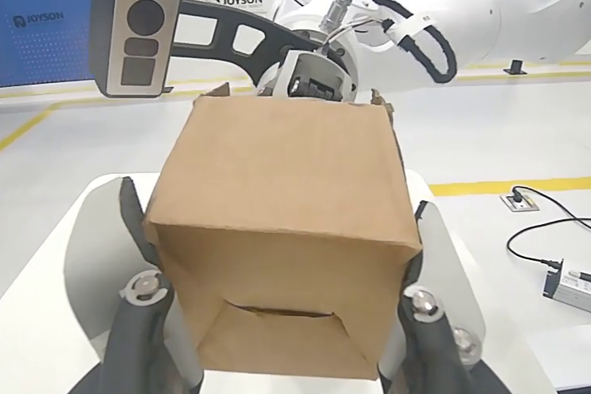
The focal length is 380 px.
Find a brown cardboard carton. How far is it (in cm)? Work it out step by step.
Pixel: (281, 226)
Endpoints: (144, 227), (420, 243)
Size in the image = √((420 - 144)² + (243 - 227)²) = 276 px
Real size ≈ 7.4 cm
Depth = focal length · real size / size in the image = 380 · 7.4 / 276 = 10.2 cm
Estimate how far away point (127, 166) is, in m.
2.041
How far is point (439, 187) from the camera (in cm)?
176.4
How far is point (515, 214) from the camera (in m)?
1.557
